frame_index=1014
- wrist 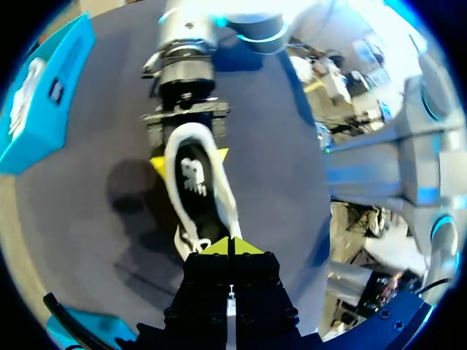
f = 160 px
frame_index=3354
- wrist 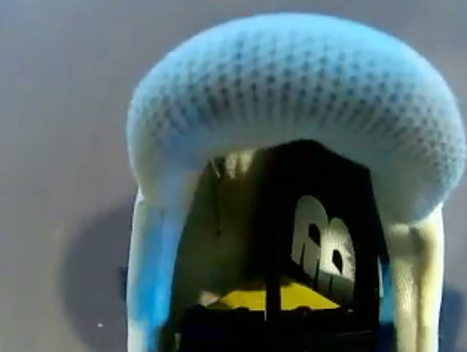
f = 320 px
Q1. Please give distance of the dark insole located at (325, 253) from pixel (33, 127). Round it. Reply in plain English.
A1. Around 0.17 m, point to point.

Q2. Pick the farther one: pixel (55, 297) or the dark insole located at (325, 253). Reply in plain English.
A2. Looks like pixel (55, 297).

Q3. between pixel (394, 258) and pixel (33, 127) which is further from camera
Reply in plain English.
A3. It's pixel (33, 127).

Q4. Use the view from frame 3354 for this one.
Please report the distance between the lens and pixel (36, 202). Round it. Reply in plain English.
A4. Roughly 0.15 m.

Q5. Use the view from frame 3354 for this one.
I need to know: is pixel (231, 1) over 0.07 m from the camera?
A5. Yes

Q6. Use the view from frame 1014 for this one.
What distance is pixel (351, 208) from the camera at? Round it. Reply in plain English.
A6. 1.69 m.

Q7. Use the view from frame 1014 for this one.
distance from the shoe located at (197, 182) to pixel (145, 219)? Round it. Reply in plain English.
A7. roughly 0.12 m

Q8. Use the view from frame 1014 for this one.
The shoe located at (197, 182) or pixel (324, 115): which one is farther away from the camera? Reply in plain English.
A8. Pixel (324, 115) is the more distant one.

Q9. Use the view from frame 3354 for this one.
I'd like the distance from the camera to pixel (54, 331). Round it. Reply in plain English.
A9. Roughly 0.15 m from the viewpoint.

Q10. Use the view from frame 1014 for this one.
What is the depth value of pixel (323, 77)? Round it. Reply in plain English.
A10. 1.56 m or so.

